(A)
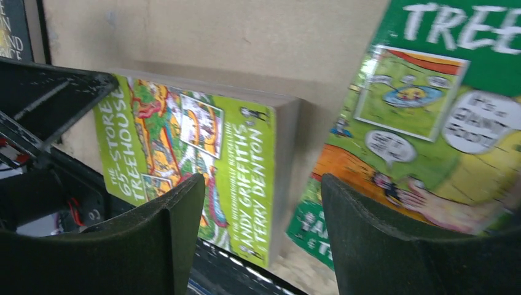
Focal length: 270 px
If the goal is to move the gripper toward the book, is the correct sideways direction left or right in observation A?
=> left
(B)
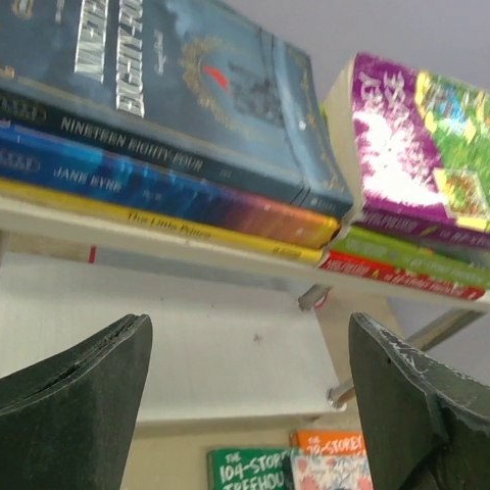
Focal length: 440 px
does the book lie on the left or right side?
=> right
